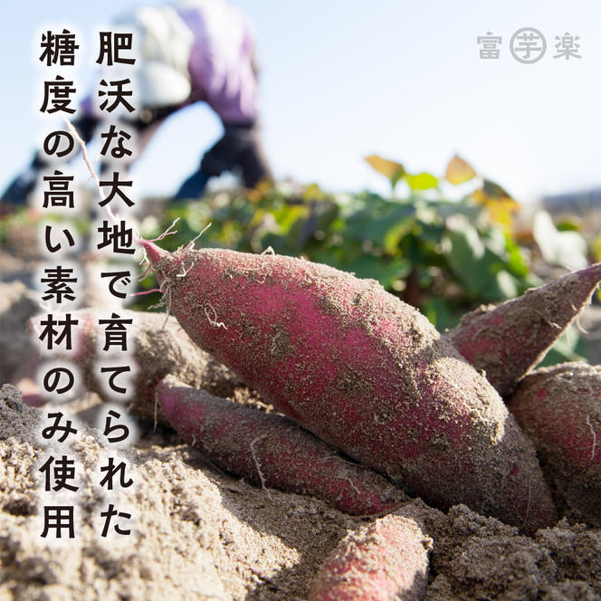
* **the spot at pixel (428, 474) depth from viewpoint:** 33 centimetres.
* **the dirt-covered sweet potato at pixel (359, 376) observed depth:** 33 centimetres.
* **camera range to the spot at pixel (76, 357):** 38 centimetres.
* **camera depth of the spot at pixel (243, 478):** 35 centimetres.
